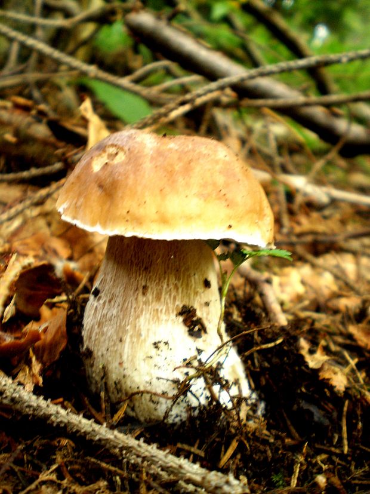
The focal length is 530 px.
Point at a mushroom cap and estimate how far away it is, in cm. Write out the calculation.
Position in the image: (166, 190)
Edge pixels: (67, 180), (268, 203)
Size in the image = sqrt((268 - 67)**2 + (203 - 180)**2) = 202 px
Physical size ~ 7.1 cm
Distance from the camera = focal length * physical size / size in the image = 530 * 7.1 / 202 = 18.6 cm
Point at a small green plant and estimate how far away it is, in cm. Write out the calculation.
Position in the image: (237, 263)
Edge pixels: (218, 332), (261, 248)
Size in the image = sqrt((261 - 218)**2 + (332 - 248)**2) = 94 px
Physical size ~ 3.8 cm
Distance from the camera = focal length * physical size / size in the image = 530 * 3.8 / 94 = 21.4 cm
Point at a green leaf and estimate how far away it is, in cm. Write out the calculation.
Position in the image: (118, 100)
Edge pixels: (78, 79), (146, 115)
Size in the image = sqrt((146 - 78)**2 + (115 - 79)**2) = 77 px
Physical size ~ 5.2 cm
Distance from the camera = focal length * physical size / size in the image = 530 * 5.2 / 77 = 35.8 cm
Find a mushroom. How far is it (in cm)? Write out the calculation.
Position in the image: (162, 268)
Edge pixels: (162, 137), (162, 419)
Size in the image = 419 - 137 = 282 px
Physical size ~ 10.8 cm
Distance from the camera = focal length * physical size / size in the image = 530 * 10.8 / 282 = 20.3 cm
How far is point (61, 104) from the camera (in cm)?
40.7
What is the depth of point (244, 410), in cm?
21.2
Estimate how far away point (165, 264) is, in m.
0.210
